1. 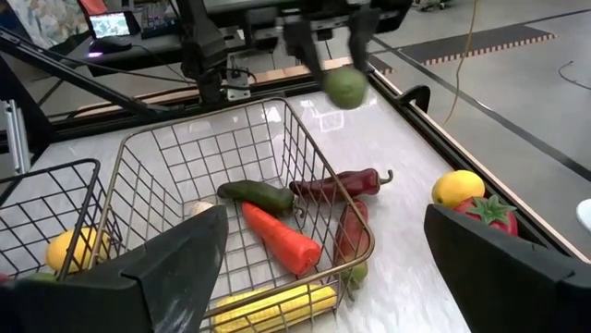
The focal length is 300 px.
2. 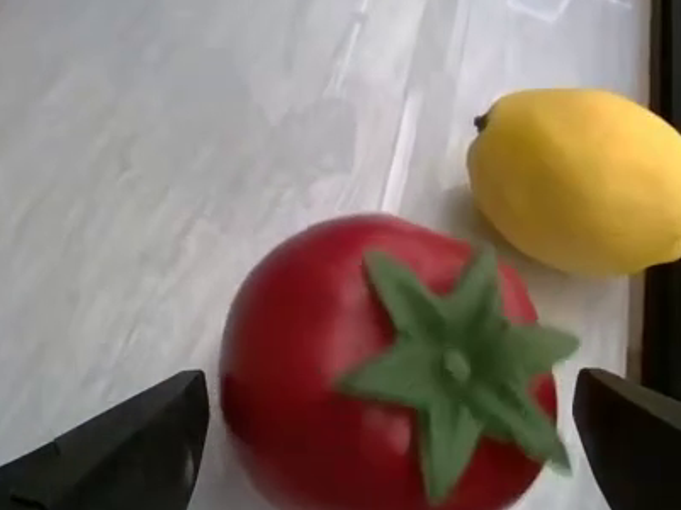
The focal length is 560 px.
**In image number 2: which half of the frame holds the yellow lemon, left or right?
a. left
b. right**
b

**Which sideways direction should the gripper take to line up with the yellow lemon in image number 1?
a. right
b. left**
b

